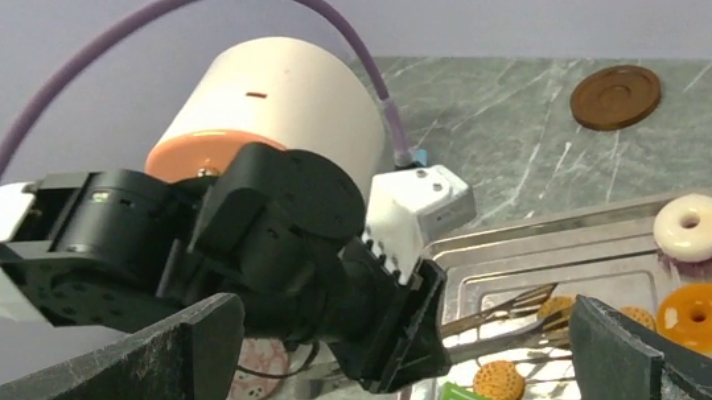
- If the robot grabbed the dotted orange biscuit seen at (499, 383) when it meant to grab the orange doughnut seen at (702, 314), did it err to the right or left?
- left
- If the picture were reflected across its vertical centre line, is the dotted orange biscuit then to the left or right of the orange doughnut?
- right
- If the photo is rotated 90 degrees clockwise, which ends up farther left: the dotted orange biscuit or the orange doughnut?
- the dotted orange biscuit
